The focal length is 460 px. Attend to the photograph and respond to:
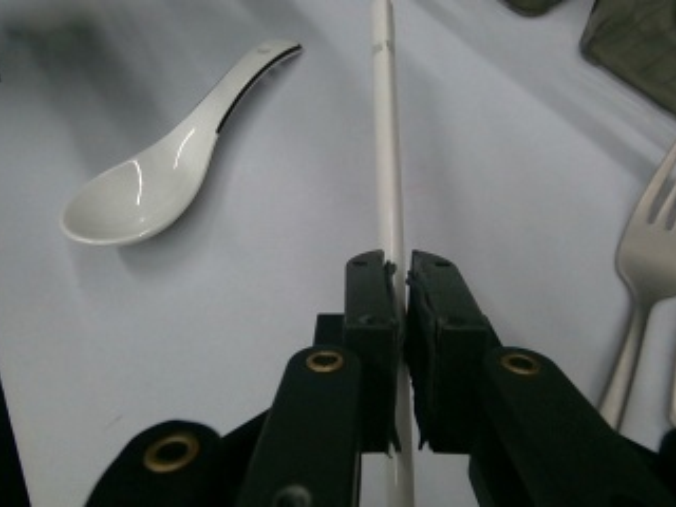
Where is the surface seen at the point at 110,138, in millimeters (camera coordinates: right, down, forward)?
(-105, -53, 213)

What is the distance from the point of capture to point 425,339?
0.263 ft

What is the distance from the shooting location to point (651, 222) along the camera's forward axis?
155 mm

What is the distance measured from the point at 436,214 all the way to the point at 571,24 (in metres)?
0.12

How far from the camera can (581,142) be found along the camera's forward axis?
175 mm

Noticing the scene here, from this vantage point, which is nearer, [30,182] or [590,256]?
[590,256]

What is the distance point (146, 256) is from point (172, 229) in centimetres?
1.4

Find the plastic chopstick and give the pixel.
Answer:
(385,127)

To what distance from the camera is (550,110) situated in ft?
0.60

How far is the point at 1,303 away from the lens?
0.18 metres

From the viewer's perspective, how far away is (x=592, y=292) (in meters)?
0.15

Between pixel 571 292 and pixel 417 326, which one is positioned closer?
pixel 417 326

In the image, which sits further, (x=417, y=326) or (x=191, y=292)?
(x=191, y=292)

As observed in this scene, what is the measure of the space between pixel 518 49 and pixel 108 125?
0.19m

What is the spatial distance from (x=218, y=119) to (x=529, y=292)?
0.14 metres

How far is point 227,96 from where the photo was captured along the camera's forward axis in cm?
19.4

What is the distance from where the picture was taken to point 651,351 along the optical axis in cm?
13.7

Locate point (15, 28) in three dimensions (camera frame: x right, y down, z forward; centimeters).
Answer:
(-18.3, -12.8, 26.3)
